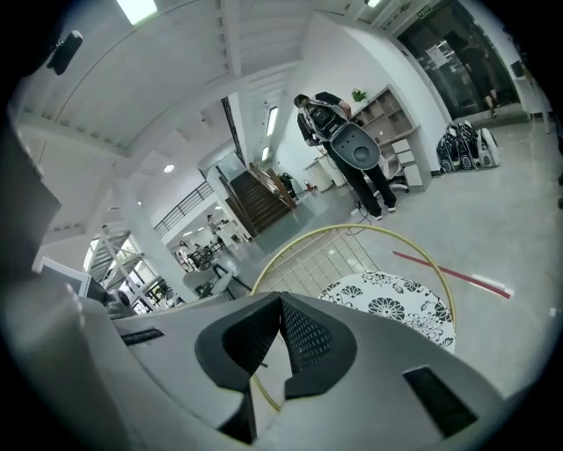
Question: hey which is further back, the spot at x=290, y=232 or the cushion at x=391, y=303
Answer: The spot at x=290, y=232

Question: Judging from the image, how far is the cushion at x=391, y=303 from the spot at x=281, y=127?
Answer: 4.48 meters

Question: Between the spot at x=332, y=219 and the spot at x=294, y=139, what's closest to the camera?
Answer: The spot at x=332, y=219

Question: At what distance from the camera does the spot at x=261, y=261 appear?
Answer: 1.79 meters

